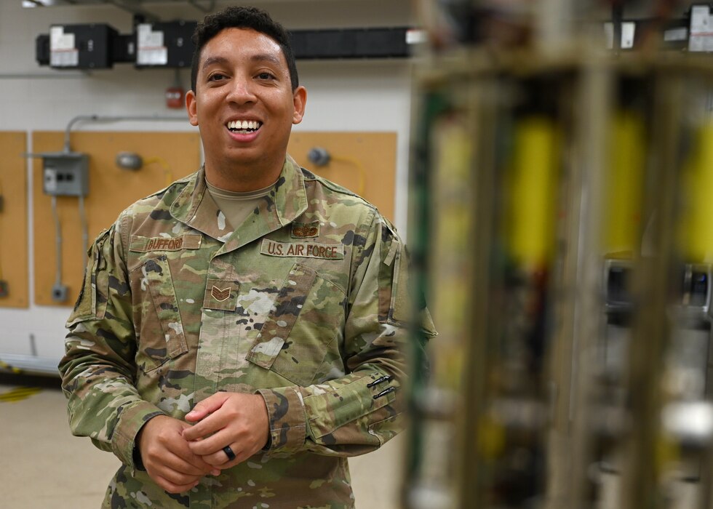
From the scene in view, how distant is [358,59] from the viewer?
3762mm

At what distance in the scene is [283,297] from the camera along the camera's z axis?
4.36 feet

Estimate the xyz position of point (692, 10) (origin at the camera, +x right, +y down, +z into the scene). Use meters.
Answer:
(1.72, -1.25, 3.09)

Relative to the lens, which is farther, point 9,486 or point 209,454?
point 9,486

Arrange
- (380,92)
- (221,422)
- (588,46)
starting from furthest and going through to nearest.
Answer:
1. (380,92)
2. (221,422)
3. (588,46)

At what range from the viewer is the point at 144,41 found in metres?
3.80

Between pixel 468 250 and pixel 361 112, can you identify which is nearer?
pixel 468 250

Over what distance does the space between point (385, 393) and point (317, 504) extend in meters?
0.28

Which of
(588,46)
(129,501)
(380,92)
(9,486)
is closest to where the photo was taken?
(588,46)

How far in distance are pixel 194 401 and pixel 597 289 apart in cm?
103

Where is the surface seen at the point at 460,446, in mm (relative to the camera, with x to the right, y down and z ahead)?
(81, 150, 472)

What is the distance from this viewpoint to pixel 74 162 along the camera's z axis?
4117mm

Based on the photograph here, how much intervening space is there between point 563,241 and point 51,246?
446 cm

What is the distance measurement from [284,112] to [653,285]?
104 centimetres

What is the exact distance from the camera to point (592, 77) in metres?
0.43

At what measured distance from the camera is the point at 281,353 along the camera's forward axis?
1.31m

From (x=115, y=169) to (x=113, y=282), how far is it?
3.06m

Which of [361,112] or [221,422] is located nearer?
[221,422]

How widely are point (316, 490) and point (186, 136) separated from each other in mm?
3258

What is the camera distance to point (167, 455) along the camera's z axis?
1155mm

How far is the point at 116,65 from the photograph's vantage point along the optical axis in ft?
13.6

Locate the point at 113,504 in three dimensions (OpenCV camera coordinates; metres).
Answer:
(-0.55, 0.56, 1.36)

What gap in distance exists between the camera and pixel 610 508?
29.4 inches
